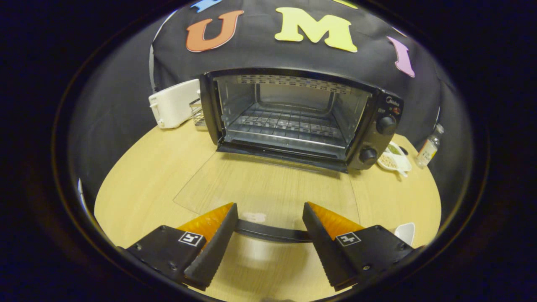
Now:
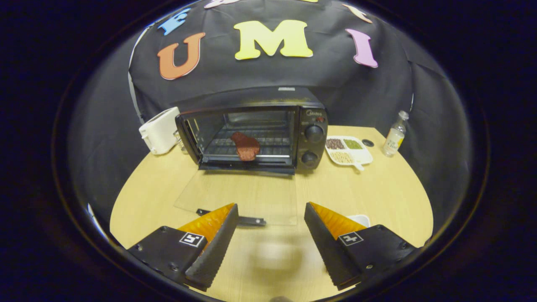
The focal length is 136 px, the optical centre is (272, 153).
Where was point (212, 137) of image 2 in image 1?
[239, 113]
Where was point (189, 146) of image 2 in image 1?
[211, 117]
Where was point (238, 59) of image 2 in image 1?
[278, 39]
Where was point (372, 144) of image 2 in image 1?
[407, 153]
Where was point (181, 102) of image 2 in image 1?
[204, 76]
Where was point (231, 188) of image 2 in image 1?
[260, 182]
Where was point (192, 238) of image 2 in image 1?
on the gripper
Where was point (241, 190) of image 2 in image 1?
[274, 184]
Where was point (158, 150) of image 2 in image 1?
[166, 123]
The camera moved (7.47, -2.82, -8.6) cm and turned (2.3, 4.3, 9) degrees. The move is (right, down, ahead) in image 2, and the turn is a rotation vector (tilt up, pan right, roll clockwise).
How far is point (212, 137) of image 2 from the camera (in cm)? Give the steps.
Match in image 1: (239, 113)
Lens distortion: too large to triangulate
Depth ≈ 40.2 cm
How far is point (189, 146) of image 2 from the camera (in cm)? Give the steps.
Match in image 1: (211, 117)
Lens distortion: too large to triangulate
Depth ≈ 30.4 cm
